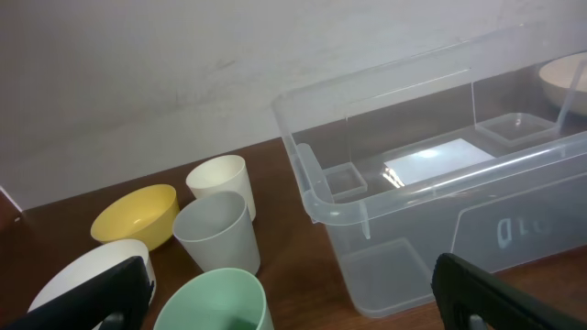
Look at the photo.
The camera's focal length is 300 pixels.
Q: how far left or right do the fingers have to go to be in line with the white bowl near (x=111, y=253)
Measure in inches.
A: 8.7 to the left
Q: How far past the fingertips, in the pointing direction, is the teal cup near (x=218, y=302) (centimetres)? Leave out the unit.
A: 9.1
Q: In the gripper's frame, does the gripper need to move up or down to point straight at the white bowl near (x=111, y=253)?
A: down
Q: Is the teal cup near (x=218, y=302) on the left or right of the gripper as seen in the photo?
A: left
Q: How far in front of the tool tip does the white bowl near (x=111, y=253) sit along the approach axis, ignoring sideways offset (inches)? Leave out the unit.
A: 7.9
